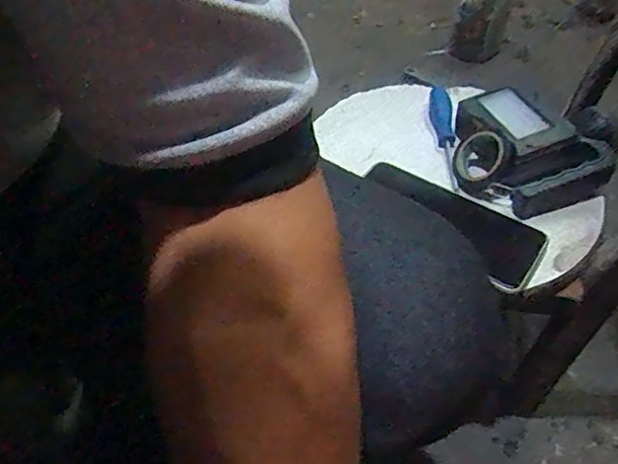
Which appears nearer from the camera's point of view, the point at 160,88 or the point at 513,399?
the point at 160,88

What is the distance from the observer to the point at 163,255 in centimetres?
19.7

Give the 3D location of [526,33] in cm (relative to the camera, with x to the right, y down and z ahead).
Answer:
(41.8, -38.2, 105.9)

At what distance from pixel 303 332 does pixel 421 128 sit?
43.3 cm

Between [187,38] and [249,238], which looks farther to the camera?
[249,238]

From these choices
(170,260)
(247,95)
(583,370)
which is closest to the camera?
(247,95)

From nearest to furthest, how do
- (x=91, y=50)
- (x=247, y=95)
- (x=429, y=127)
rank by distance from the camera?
(x=91, y=50) → (x=247, y=95) → (x=429, y=127)

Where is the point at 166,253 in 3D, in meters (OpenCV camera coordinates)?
(-0.051, 0.008, 0.196)

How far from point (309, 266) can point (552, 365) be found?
0.477 meters

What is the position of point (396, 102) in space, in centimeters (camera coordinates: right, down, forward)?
(9.8, -14.6, 61.9)

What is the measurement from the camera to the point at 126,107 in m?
0.163

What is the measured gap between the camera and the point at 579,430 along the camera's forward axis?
58.9 centimetres

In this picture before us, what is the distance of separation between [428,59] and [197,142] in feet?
3.668

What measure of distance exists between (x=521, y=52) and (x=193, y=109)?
1.086 m

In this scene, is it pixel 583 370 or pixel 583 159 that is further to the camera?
pixel 583 370

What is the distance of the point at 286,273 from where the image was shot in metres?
0.187

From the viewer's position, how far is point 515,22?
3.488 ft

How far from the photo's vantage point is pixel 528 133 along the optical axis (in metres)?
0.537

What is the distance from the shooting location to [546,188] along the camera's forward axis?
1.593 ft

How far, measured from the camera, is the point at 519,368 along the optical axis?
0.606 metres

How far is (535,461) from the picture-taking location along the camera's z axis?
57.4 centimetres

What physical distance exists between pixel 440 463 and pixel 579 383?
0.184 metres

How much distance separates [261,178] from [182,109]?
1.47 inches
